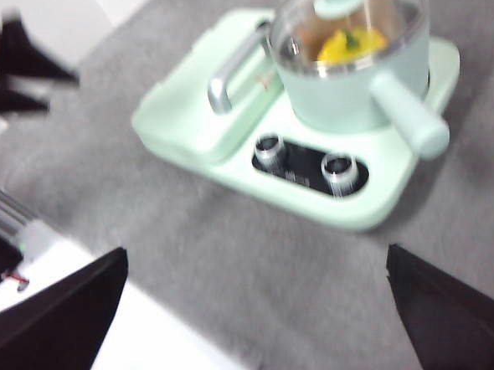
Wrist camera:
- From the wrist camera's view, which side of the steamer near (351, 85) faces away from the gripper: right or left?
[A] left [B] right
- B
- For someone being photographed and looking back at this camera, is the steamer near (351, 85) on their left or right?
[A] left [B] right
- A
